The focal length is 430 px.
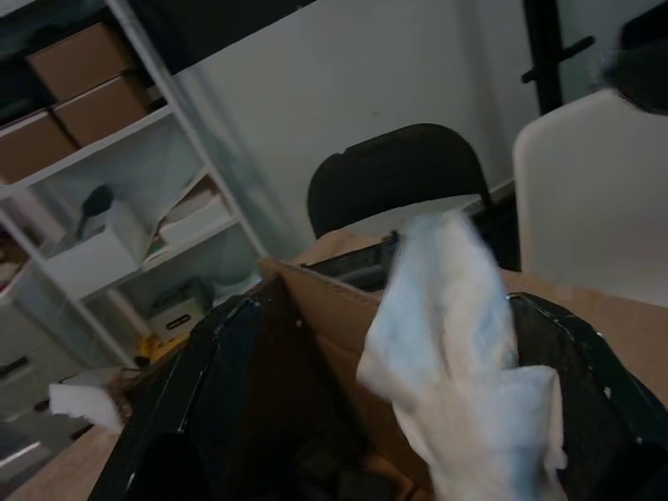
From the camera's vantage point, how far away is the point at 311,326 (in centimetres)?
28.8

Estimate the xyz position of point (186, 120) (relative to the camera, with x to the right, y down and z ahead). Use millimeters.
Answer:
(-411, -345, 1147)

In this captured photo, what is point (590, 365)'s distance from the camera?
7.3 cm

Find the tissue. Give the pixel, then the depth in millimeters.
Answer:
(460, 324), 97 millimeters

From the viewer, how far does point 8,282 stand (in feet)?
3.933

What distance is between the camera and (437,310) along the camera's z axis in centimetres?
10.2

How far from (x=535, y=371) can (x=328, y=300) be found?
0.543ft

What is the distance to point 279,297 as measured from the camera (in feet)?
0.853

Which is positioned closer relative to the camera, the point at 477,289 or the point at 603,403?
the point at 603,403

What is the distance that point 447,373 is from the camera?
9.0 cm

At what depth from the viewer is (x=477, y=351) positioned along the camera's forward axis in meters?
0.090

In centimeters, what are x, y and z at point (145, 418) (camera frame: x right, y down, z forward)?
(-3.0, 2.6, 6.6)

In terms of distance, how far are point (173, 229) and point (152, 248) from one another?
13.7cm

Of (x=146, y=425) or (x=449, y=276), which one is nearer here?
(x=146, y=425)

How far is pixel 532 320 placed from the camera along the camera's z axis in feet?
0.293

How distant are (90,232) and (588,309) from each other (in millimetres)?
1324

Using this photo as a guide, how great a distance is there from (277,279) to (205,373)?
6.87 inches
